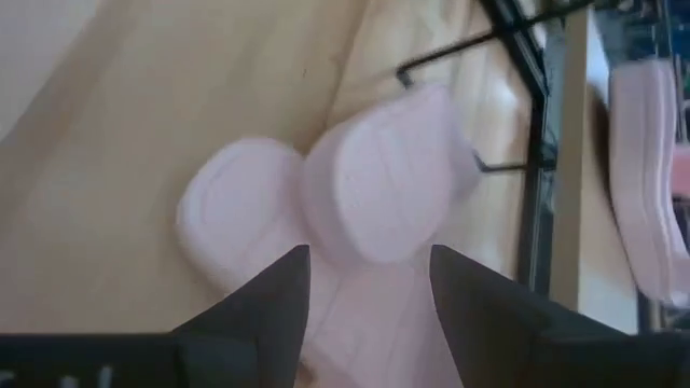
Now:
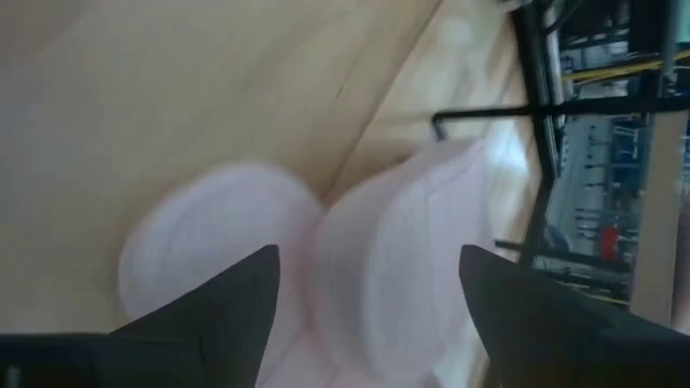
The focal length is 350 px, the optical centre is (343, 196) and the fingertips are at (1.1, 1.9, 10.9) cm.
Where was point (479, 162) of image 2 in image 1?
[439, 95]
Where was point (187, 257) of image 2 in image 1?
[218, 214]
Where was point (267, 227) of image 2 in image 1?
[271, 184]
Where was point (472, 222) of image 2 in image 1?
[437, 144]
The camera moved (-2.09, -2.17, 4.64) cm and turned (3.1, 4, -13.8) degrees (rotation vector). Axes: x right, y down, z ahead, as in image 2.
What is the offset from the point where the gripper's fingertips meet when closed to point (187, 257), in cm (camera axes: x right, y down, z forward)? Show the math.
In image 1: (218, 214)
Lens distortion: small
Corrected for the turn = (218, 214) rotated by (-3.1, -4, 13.8) degrees = (187, 199)
Disparity in y = 199 - 257 = -58 px
Pixels from centre = 199 - 196 = 3 px
Depth = (focal length * move down - pixels from centre * move ahead) / disparity = (350 * (-2.17) - 3 * 4.64) / (-58) = (-759.5 - 13.92) / (-58) = -773.42 / (-58) = 13.3 cm
Right of the camera = (x - centre x) * depth / focal length = (187 - 343) * 13.3 / 350 = -5.9 cm
Down from the camera = (y - centre y) * depth / focal length = (257 - 196) * 13.3 / 350 = 2.3 cm
Offset = (right, down, depth) - fingertips = (-5.9, 2.3, 13.3) - (1.1, 1.9, 10.9) = (-7.0, 0.4, 2.4) cm
Between the fingers? no
